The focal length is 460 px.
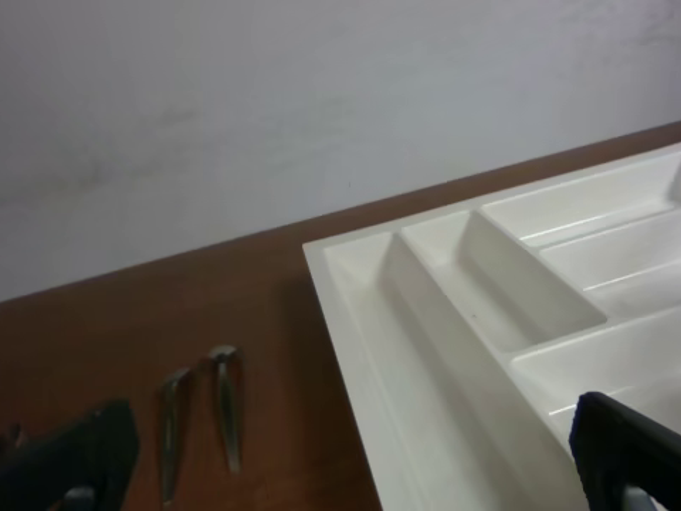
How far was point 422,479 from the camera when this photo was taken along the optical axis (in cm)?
27.1

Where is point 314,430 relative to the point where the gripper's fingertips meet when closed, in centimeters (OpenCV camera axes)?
(-2.1, 8.7, 22.3)

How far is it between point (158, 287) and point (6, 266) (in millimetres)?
202

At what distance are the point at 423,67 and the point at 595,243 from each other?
1.089ft

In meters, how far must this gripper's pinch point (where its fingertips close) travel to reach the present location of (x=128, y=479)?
0.05

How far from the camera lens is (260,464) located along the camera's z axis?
301mm

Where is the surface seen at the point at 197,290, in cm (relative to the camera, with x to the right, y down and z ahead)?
(-15.9, 3.9, 52.2)

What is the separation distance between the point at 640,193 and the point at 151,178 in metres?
0.56

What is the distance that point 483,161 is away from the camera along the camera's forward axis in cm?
65.7

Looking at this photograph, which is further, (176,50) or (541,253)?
(176,50)

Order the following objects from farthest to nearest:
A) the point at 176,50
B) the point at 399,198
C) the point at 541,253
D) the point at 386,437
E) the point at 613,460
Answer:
the point at 399,198 → the point at 176,50 → the point at 541,253 → the point at 386,437 → the point at 613,460

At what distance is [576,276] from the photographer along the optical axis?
37.9cm

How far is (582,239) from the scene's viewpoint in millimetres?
369

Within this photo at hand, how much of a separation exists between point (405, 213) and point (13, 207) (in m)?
0.47

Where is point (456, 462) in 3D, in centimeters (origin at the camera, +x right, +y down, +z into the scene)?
(7.1, 12.6, 27.6)

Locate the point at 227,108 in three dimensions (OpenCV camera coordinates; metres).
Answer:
(-0.135, -0.176, 0.558)

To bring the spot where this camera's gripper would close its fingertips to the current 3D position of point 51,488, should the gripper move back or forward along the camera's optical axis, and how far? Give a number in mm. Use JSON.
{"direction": "back", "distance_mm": 23}

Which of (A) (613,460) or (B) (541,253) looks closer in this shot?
(A) (613,460)

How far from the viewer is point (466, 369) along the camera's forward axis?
31.4 cm

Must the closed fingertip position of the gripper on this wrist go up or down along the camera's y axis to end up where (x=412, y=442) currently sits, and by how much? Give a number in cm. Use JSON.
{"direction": "down", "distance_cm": 8.7}

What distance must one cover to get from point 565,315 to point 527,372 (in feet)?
0.25

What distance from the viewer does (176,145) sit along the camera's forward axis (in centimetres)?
56.4

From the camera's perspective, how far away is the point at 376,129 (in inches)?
23.87

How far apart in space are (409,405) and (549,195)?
273 mm

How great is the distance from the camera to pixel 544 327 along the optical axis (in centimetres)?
35.2

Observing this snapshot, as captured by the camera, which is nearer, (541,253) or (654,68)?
(541,253)

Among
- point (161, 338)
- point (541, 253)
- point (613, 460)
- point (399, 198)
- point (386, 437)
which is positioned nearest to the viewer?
point (613, 460)
